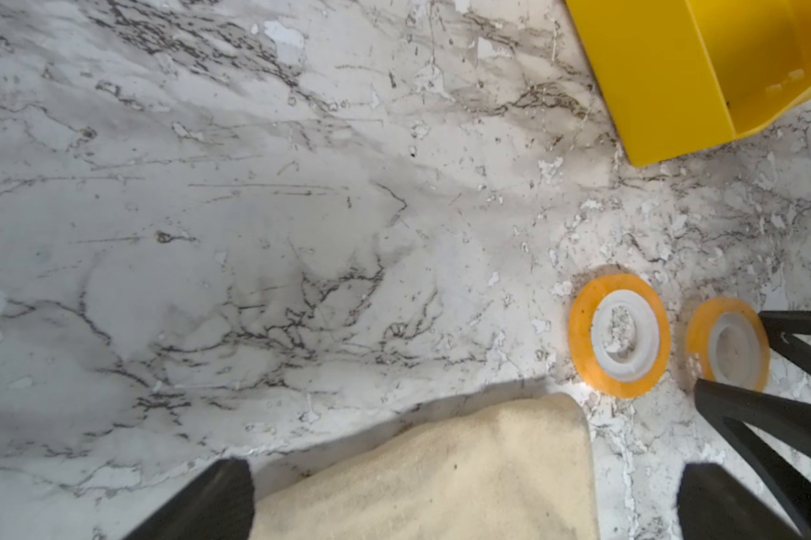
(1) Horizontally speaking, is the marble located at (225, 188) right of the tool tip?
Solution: no
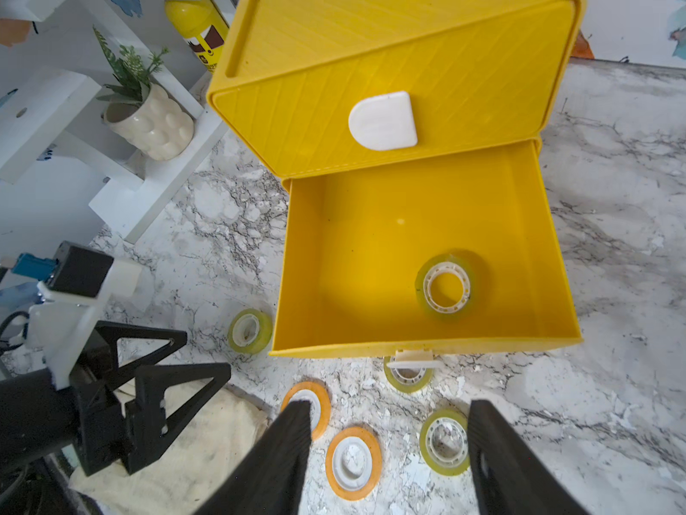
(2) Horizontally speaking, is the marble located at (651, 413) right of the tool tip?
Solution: yes
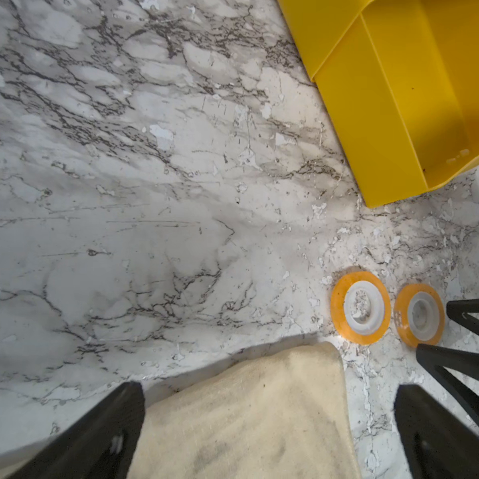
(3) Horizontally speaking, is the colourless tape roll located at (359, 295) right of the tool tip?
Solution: yes
